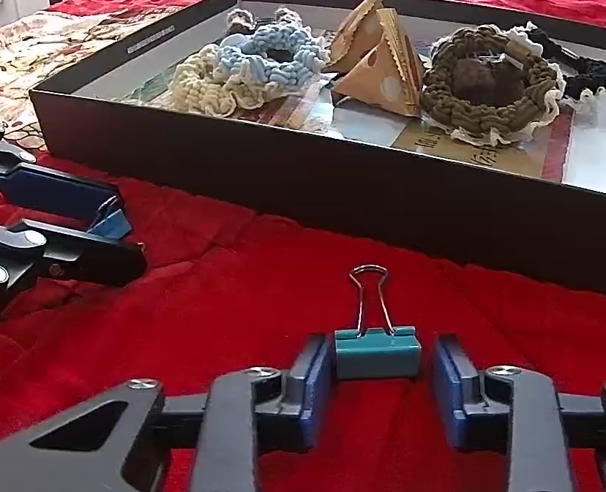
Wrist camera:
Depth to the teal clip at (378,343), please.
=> 15 centimeters from the camera.
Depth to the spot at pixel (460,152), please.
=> 25 centimeters from the camera.
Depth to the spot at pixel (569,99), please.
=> 27 centimeters from the camera.
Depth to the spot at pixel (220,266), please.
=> 21 centimeters from the camera.
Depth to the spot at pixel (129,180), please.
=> 26 centimeters from the camera.
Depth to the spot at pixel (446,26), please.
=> 35 centimeters from the camera.
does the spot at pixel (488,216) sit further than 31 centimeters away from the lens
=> nope
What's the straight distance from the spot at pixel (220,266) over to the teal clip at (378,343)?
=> Around 8 centimeters.
